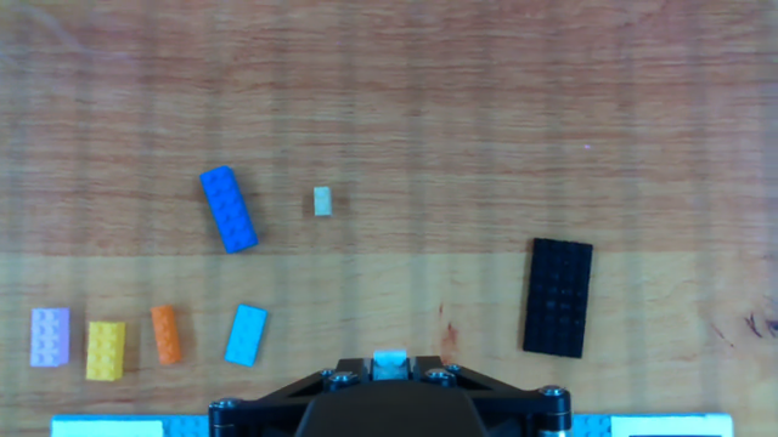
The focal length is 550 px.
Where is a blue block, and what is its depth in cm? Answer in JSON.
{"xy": [220, 183], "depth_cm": 31.4}
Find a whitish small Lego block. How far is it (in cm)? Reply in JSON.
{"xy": [50, 327], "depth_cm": 31.2}
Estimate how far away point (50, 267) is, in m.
0.326
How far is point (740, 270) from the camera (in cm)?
30.8
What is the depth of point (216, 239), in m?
0.323
